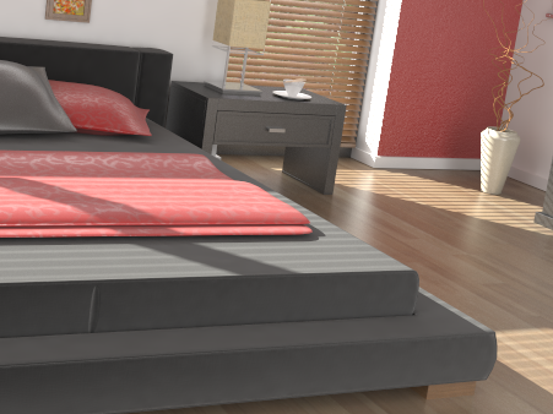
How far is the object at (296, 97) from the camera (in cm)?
495.9
